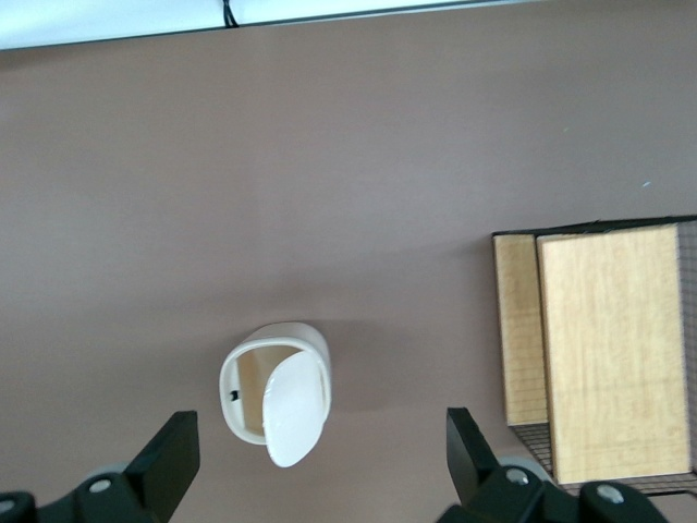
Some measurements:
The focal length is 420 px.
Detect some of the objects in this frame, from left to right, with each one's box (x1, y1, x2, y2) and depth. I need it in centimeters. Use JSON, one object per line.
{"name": "white trash can", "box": [219, 323, 331, 467], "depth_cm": 44.2}
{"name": "light wooden board", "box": [493, 235, 547, 425], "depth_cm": 62.1}
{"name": "light wooden board", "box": [538, 226, 689, 483], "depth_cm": 47.6}

